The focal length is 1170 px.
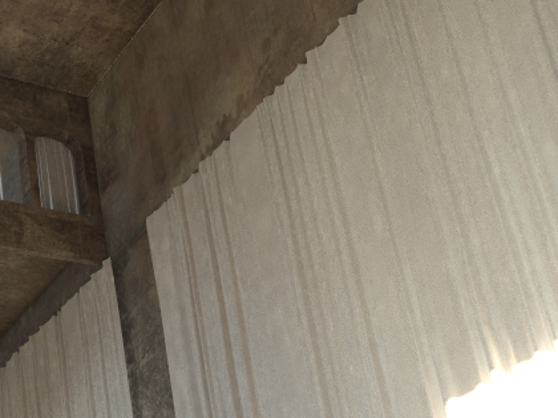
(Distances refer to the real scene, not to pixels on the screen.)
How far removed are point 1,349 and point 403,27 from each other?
31.6 ft

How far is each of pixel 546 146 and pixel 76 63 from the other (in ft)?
28.1

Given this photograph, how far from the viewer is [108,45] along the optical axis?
16245 millimetres

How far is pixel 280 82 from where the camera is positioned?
43.0 ft

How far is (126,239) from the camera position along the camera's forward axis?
50.5 ft

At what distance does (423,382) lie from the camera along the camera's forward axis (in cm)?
1017

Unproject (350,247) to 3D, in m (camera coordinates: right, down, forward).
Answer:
(0.68, 0.38, 11.36)

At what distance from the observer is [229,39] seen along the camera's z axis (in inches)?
557

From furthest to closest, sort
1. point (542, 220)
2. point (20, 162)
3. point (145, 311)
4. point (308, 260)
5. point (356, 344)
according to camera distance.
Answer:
point (20, 162), point (145, 311), point (308, 260), point (356, 344), point (542, 220)

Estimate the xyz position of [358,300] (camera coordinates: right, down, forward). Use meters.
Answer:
(0.74, 0.87, 11.06)

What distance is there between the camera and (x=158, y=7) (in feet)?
51.7

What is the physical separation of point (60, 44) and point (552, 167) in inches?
335

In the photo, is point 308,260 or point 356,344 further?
point 308,260

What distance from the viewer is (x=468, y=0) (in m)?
10.7

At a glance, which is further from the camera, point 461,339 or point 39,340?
point 39,340

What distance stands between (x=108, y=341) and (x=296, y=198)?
162 inches

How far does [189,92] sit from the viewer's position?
14.7 metres

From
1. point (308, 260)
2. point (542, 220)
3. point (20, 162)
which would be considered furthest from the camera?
point (20, 162)

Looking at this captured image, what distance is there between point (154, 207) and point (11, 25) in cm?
312

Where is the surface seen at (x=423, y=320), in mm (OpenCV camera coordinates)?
(1261, 984, 10299)

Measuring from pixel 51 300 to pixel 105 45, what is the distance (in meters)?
3.76

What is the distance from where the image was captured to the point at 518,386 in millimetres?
9388

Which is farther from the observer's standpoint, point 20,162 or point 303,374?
point 20,162
